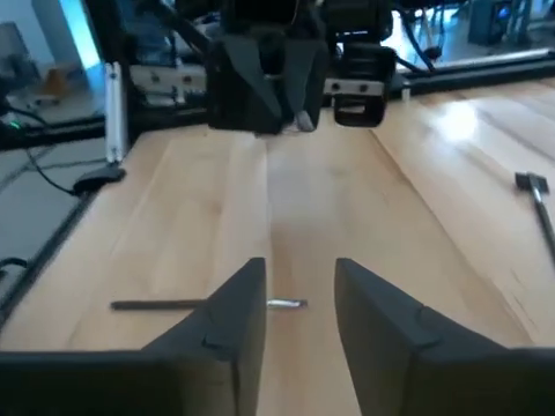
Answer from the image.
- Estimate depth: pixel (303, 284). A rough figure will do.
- 265 millimetres
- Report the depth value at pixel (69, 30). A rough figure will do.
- 4424 millimetres
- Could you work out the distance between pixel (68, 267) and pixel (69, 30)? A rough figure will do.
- 5202 millimetres
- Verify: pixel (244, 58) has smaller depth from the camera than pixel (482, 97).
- yep
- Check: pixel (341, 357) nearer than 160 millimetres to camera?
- nope
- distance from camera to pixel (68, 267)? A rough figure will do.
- 314 millimetres
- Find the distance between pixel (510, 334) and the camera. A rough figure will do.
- 213 millimetres
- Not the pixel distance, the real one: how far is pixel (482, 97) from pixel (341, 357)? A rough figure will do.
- 487 millimetres
